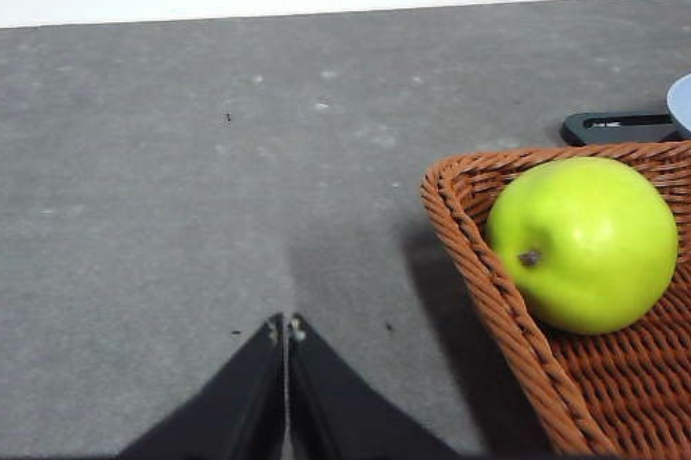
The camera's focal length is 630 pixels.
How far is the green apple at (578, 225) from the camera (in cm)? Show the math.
Real size ≈ 7.1 cm
Edge pixels: (541, 164), (636, 318)
Apparent size = √((636 − 541)² + (318 − 164)²) = 181 px
Depth = focal length × real size / apparent size = 630 × 7.1 / 181 = 24.7 cm
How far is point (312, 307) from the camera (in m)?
0.317
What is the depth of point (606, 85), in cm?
55.0
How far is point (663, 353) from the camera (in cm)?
26.9
